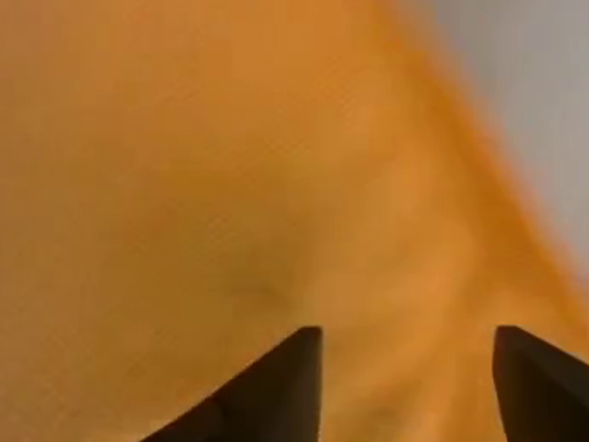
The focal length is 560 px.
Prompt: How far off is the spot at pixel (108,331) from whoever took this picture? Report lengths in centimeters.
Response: About 11.3 cm.

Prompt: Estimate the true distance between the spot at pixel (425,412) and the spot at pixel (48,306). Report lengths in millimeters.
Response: My estimate is 93 mm.

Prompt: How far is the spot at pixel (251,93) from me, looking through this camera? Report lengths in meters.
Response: I'd say 0.115 m.

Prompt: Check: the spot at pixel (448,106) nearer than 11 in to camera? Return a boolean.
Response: True

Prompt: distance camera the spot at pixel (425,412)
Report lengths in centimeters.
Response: Roughly 14.2 cm.

